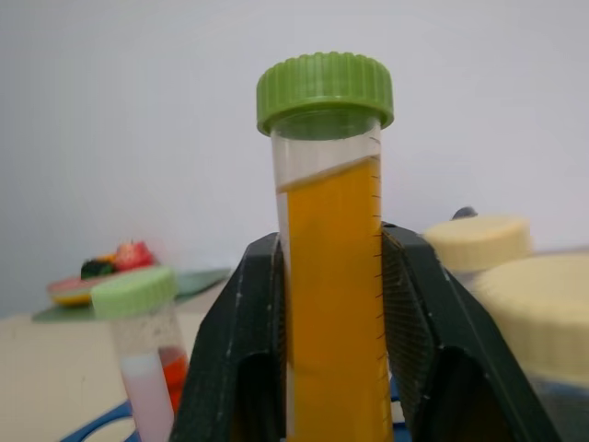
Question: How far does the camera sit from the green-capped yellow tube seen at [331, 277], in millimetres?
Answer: Approximately 76 mm.

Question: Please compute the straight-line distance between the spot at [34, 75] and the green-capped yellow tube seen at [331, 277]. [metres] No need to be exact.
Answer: Just about 1.00 m.

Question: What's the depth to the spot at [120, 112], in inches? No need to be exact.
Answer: Depth: 30 in.

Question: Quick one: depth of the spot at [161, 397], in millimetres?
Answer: The spot at [161, 397] sits about 157 mm away.

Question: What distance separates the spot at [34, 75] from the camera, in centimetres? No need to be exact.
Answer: Around 82 cm.

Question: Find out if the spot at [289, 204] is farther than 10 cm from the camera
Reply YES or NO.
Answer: NO

